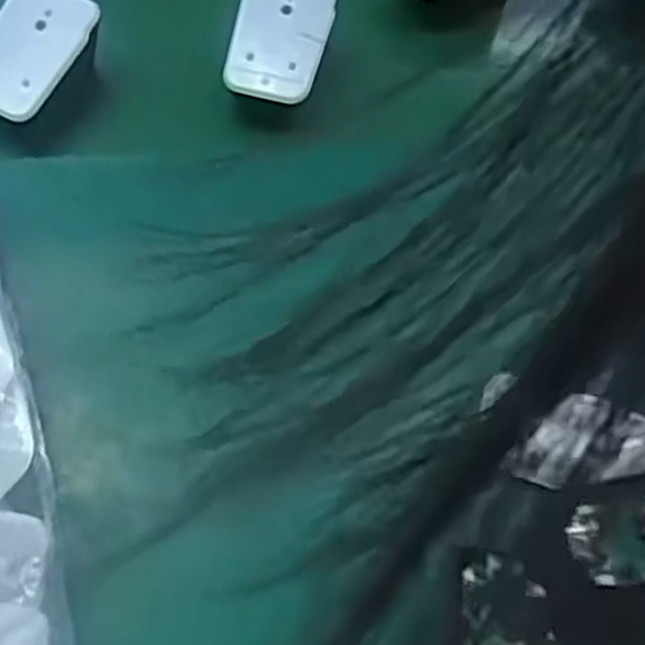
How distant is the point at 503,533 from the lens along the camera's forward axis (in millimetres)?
346

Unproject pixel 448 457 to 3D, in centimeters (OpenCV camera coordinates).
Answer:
(5.2, 5.8, 39.4)

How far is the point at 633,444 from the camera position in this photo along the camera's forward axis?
1.256 ft

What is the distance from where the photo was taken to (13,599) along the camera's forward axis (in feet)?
0.938

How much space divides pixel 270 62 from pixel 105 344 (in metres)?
0.159

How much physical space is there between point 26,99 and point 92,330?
0.371 ft

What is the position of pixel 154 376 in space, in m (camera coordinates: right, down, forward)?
(-0.075, 0.024, 0.383)

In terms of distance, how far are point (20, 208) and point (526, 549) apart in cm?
25.1

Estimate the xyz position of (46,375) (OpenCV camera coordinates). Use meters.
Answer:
(-0.116, 0.022, 0.359)

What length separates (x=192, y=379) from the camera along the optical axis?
0.389 meters

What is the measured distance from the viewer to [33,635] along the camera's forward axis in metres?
0.287

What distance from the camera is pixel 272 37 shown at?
1.399ft

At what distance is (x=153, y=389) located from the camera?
380mm

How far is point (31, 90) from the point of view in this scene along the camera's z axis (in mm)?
391

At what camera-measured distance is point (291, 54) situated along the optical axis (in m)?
0.425
